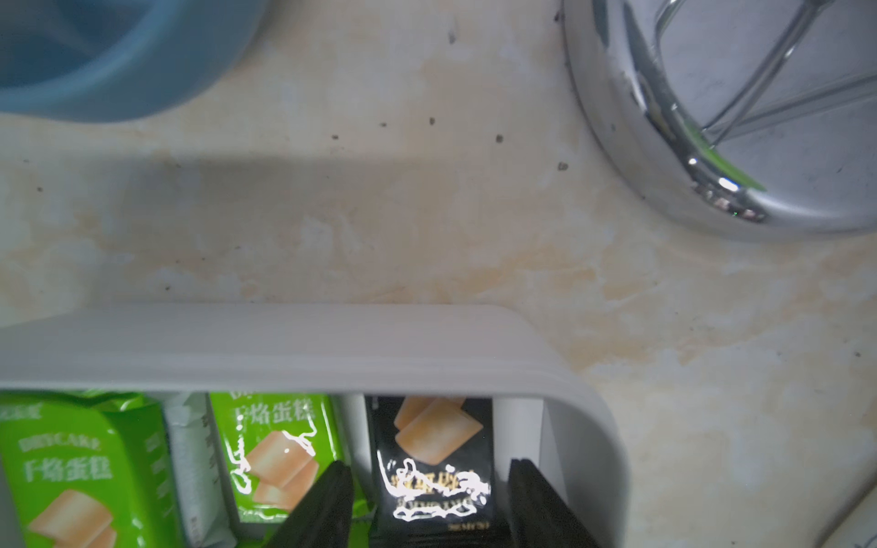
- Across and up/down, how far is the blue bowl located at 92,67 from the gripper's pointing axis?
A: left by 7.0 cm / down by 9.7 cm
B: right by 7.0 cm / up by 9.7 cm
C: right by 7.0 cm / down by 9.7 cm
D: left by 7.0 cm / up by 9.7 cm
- D: left by 7.0 cm / up by 9.7 cm
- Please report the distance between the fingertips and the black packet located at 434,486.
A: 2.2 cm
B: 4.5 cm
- A: 2.2 cm
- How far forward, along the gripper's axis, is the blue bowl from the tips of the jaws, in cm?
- 1.2 cm
